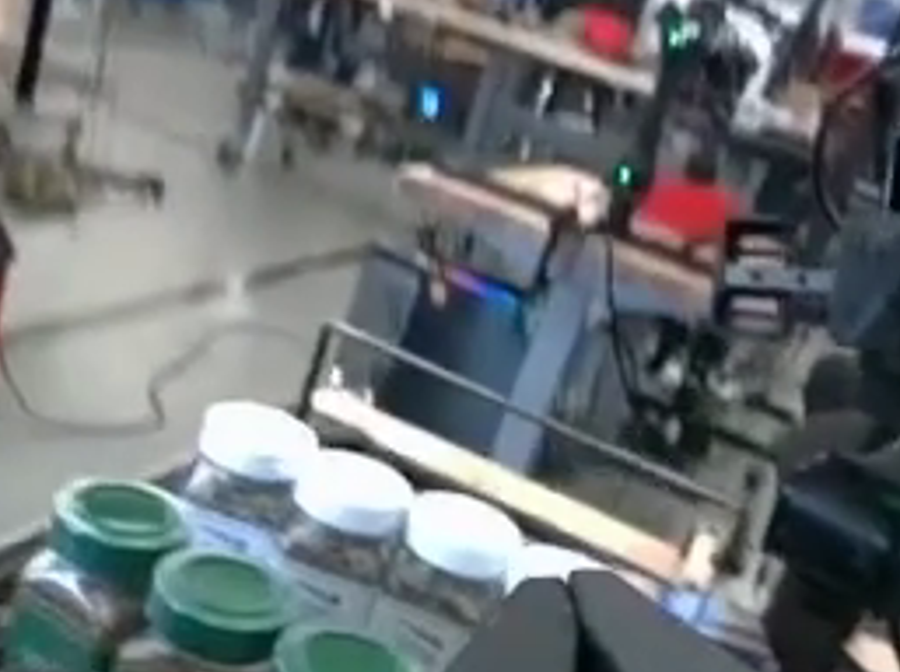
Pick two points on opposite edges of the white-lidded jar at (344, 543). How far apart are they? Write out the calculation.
Actual size: about 4.1 cm
Edges: (292, 524), (391, 560)
Size in the image = sqrt((391 - 292)^2 + (560 - 524)^2) = 105 px
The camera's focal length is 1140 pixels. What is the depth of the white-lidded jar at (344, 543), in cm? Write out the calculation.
Depth = focal length * actual size / size in the image = 1140 * 4.1 / 105 = 44.5 cm
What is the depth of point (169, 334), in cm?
322.5
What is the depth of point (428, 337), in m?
2.647
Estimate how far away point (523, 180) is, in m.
2.562
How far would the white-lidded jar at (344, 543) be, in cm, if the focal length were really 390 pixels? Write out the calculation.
Depth = focal length * actual size / size in the image = 390 * 4.1 / 105 = 15.2 cm
